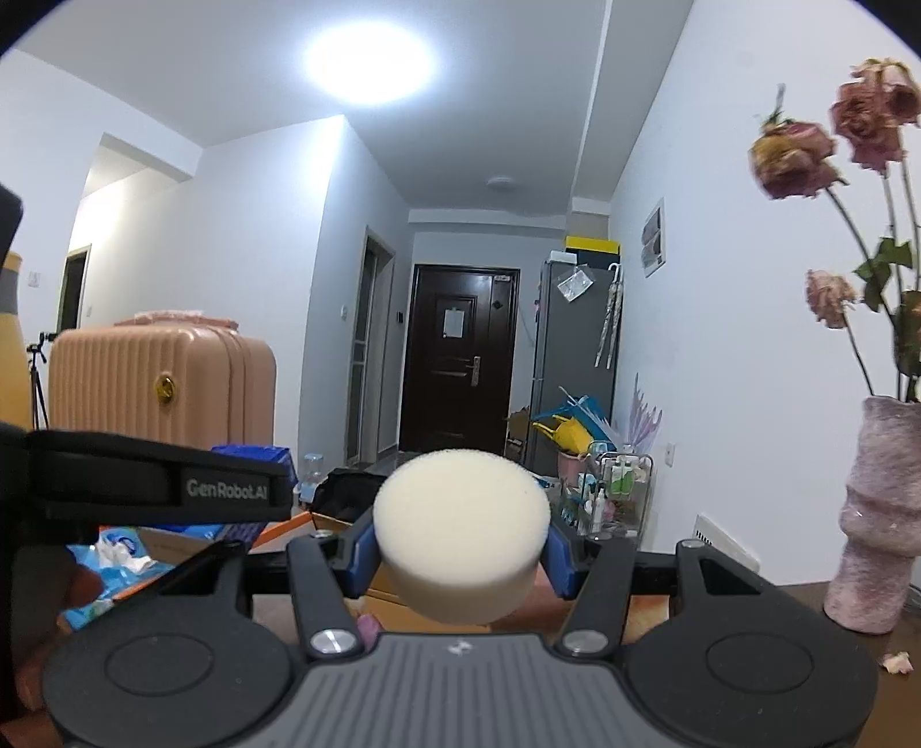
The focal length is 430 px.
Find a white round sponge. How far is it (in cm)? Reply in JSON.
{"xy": [461, 521], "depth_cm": 11.7}
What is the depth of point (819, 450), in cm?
63.8
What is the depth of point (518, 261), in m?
4.355
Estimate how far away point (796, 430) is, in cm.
73.4
